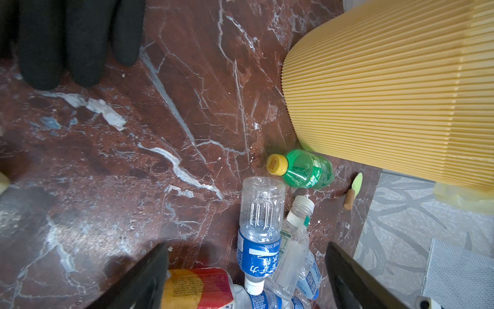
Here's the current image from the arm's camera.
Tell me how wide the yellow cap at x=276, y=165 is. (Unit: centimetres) Side to side, the width of the yellow cap at x=276, y=165 is about 3 centimetres.
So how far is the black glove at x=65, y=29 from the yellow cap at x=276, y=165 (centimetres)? As the crow flies, the black glove at x=65, y=29 to the yellow cap at x=276, y=165 is 24 centimetres.
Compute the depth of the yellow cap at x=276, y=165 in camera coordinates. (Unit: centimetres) The camera is separated from the yellow cap at x=276, y=165 by 26 centimetres.
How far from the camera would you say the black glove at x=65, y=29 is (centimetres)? Measured from the camera, the black glove at x=65, y=29 is 13 centimetres away.
